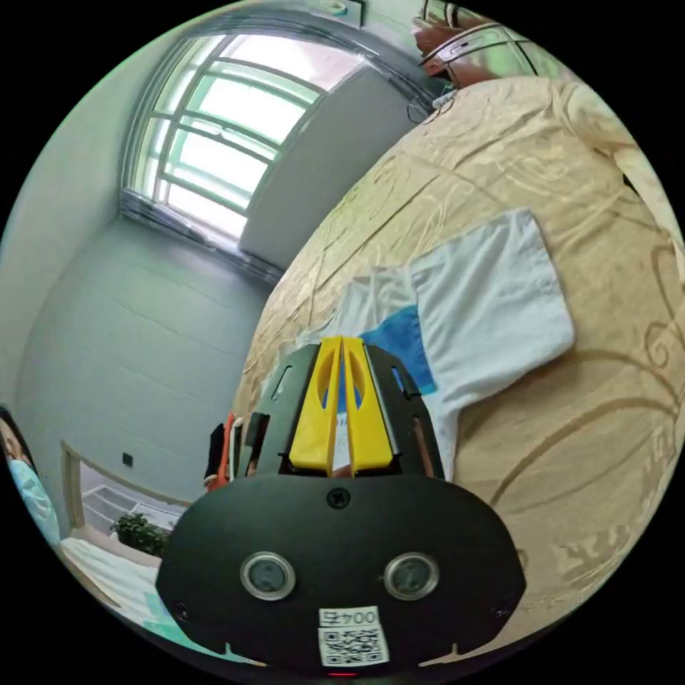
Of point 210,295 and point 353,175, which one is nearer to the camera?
point 353,175

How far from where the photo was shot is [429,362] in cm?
23.7

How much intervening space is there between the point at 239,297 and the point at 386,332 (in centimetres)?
239.1

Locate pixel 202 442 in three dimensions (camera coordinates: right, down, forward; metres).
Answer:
(-1.327, 0.881, 1.469)

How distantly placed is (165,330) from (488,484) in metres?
2.441

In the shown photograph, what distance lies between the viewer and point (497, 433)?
14.3 cm

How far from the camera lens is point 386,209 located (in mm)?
492

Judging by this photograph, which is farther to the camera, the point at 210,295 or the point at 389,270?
the point at 210,295

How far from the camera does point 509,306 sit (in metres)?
0.170

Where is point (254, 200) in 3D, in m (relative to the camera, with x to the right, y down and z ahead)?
(-0.900, -1.482, 1.568)

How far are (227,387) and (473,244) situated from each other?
7.062 feet

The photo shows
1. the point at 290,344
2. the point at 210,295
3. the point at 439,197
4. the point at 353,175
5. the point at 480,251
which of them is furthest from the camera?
the point at 210,295

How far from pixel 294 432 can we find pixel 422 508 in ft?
0.161

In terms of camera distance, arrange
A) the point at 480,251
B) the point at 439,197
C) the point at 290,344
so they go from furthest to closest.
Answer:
1. the point at 290,344
2. the point at 439,197
3. the point at 480,251

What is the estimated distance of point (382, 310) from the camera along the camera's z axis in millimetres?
349

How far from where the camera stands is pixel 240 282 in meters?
2.272

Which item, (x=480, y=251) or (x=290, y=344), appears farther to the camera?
(x=290, y=344)

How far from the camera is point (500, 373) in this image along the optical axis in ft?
0.523

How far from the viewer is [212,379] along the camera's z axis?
1.734 meters

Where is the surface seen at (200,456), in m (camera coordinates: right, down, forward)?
(-1.337, 1.007, 1.406)

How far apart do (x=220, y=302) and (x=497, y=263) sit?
2.491 m

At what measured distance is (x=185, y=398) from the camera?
150.6 centimetres

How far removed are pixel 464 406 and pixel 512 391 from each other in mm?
52
